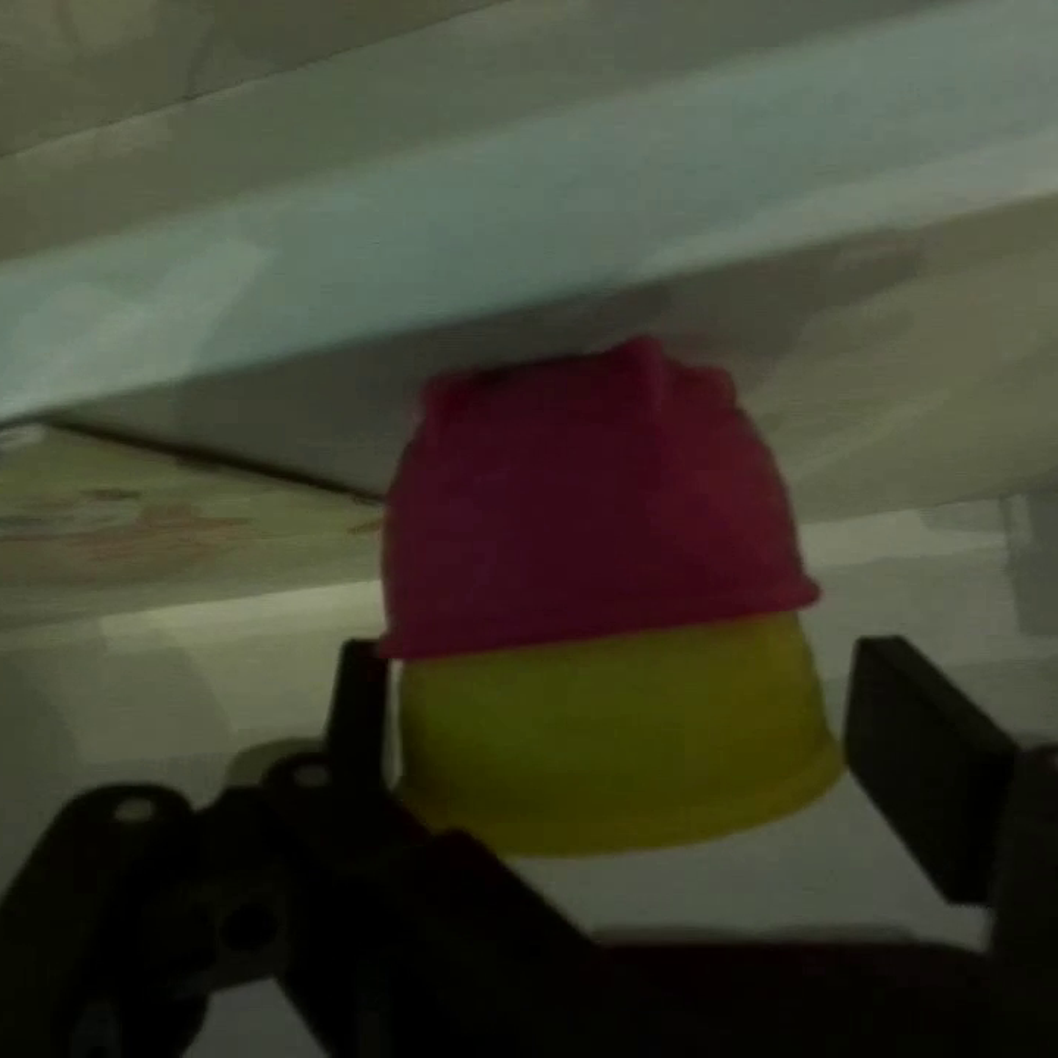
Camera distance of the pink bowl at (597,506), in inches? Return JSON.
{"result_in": 5.2}
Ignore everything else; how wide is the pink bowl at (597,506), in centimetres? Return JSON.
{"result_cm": 3.6}
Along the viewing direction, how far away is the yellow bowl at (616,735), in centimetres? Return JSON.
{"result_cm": 13.1}
